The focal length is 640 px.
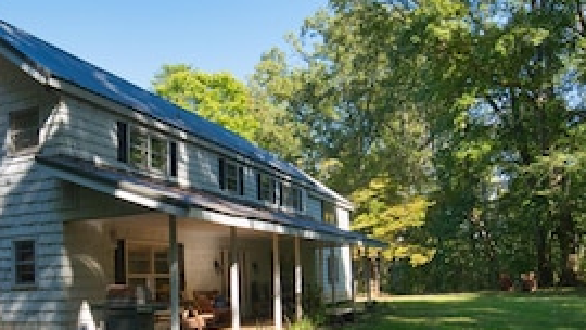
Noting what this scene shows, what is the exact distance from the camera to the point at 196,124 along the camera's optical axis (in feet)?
65.0

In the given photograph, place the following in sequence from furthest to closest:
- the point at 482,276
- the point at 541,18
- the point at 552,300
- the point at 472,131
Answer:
the point at 482,276 > the point at 472,131 > the point at 541,18 > the point at 552,300

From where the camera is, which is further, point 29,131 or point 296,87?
point 296,87

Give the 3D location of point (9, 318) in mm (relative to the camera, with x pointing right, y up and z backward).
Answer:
(-5890, -3191, -12498)

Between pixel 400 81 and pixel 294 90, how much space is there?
13409 mm

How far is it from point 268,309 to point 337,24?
28.0m

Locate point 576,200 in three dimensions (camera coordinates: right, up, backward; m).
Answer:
(12.34, -1.61, -31.26)

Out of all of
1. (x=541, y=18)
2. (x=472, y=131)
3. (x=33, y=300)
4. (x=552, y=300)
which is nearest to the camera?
(x=33, y=300)

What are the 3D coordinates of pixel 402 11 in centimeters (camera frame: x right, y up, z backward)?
(527, 773, -3373)

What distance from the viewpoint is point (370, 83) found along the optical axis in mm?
44639

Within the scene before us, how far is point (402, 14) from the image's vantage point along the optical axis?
33.2 metres

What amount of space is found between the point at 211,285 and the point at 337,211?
13058mm

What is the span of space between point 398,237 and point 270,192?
18153mm

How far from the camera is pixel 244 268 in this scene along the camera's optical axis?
20600mm

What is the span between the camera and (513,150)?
3725cm

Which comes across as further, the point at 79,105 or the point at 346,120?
the point at 346,120

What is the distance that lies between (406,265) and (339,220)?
513 inches

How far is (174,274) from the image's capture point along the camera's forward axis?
11.5 m

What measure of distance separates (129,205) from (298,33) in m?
37.9

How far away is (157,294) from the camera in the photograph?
52.1 feet

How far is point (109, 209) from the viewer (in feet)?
38.4

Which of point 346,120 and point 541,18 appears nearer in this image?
point 541,18

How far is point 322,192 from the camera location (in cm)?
2763
